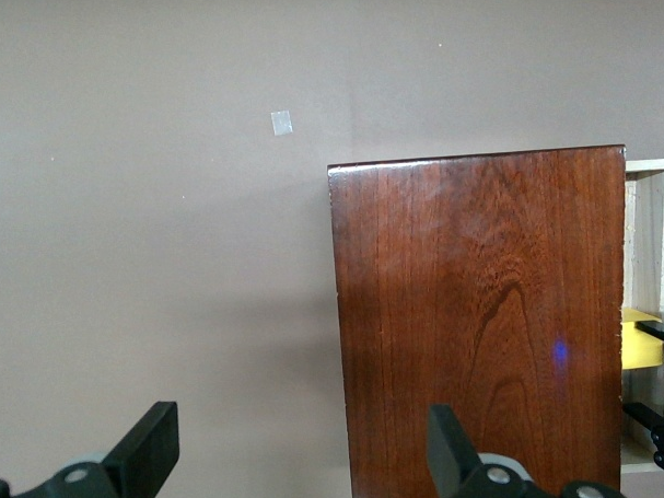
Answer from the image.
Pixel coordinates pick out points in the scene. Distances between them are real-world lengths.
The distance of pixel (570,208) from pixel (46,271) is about 653mm.
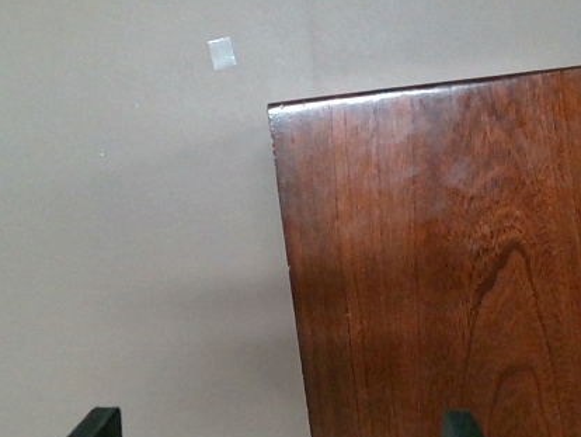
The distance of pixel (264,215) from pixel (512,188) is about 289mm.
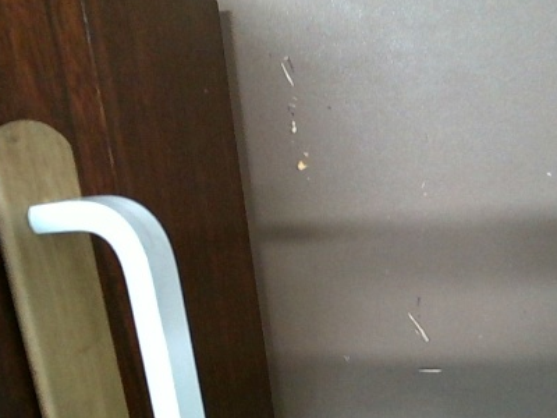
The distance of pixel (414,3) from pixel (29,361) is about 209mm.
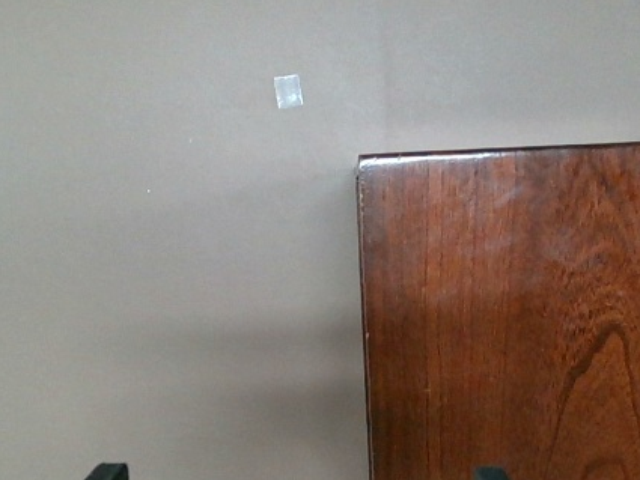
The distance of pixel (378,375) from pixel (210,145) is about 305mm.
